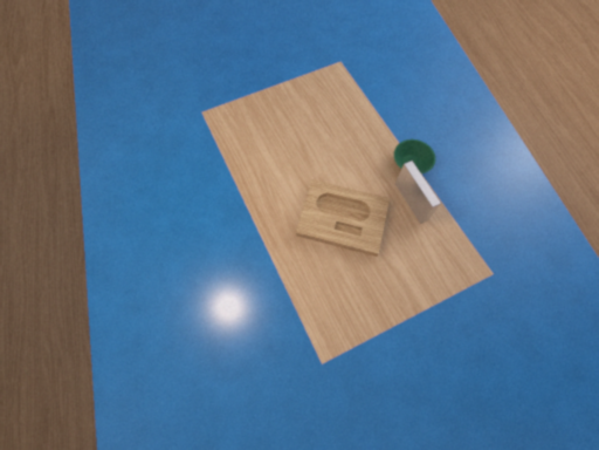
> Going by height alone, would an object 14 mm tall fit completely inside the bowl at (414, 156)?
yes
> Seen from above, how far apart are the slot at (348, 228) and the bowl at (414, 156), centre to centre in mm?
246
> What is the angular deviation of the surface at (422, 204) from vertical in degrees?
1
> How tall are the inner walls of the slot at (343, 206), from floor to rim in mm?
16
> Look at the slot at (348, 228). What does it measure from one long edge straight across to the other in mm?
21
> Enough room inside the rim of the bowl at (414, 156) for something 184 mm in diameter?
no
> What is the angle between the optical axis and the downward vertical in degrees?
24
